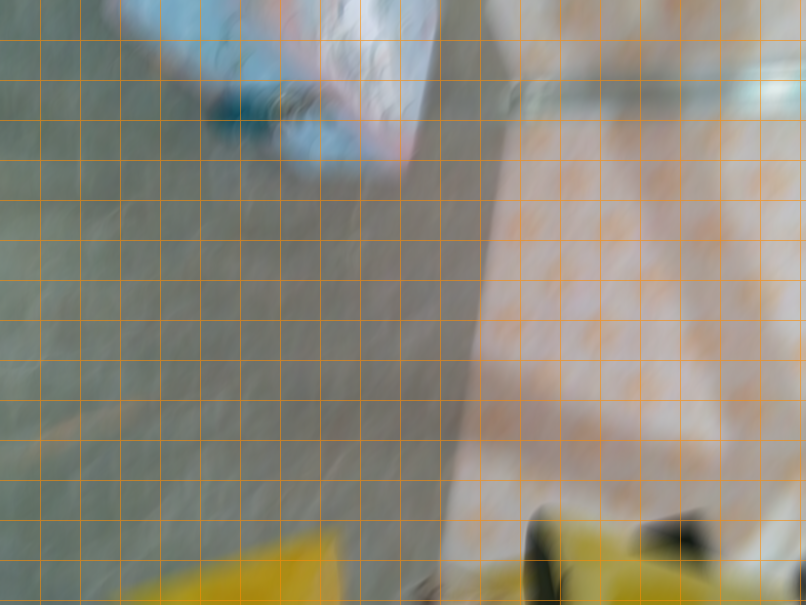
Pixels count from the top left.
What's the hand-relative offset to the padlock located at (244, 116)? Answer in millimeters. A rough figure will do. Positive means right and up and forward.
[-101, +46, +249]
